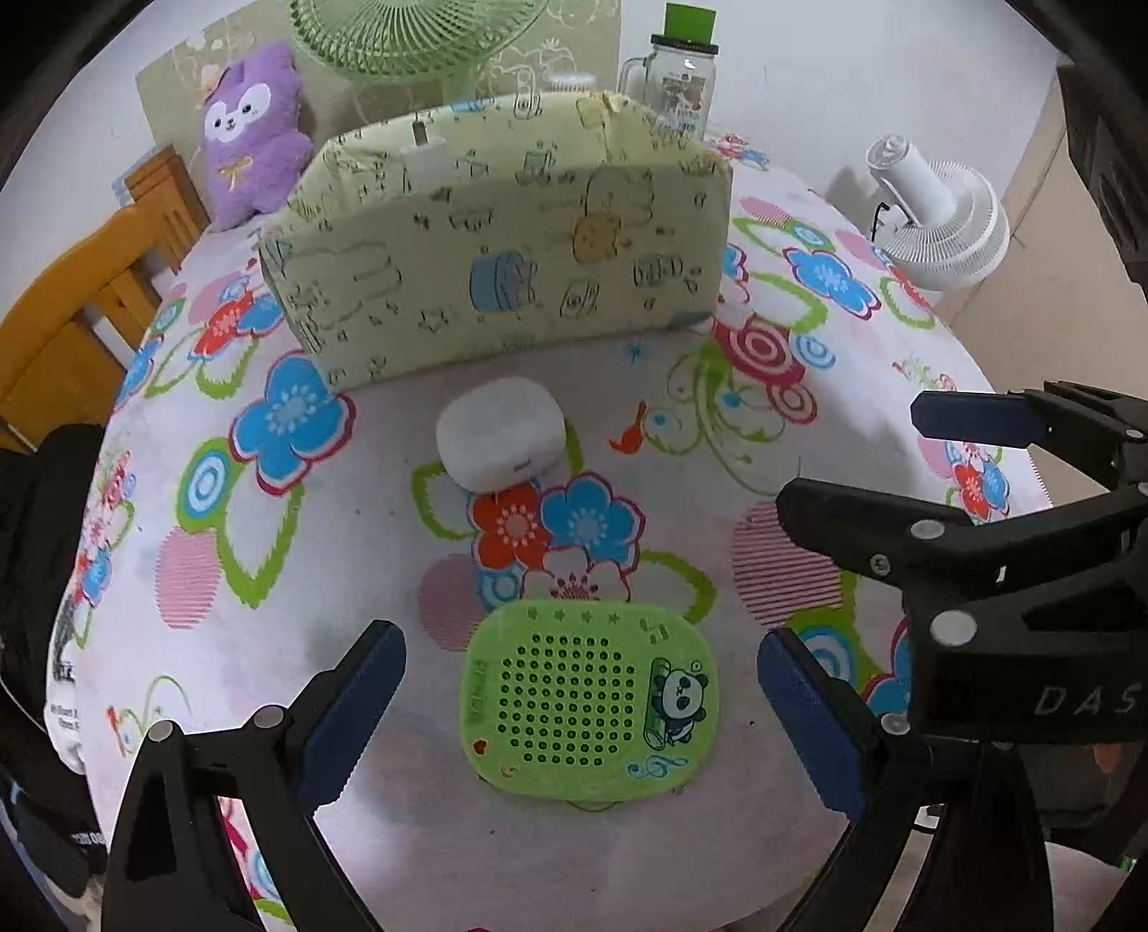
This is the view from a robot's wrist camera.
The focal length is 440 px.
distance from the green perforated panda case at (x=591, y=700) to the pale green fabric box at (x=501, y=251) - 170 mm
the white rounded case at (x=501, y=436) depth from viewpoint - 169 mm
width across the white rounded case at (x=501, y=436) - 52 mm
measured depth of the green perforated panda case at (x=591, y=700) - 139 mm
